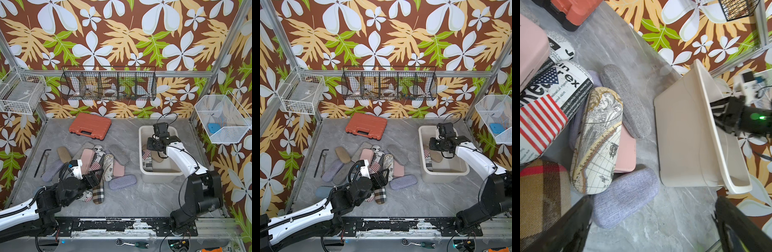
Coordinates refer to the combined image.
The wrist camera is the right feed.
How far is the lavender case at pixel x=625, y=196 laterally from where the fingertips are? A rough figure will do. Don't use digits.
Five centimetres to the left.
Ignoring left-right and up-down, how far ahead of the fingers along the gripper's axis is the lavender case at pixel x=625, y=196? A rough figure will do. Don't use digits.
Eleven centimetres.
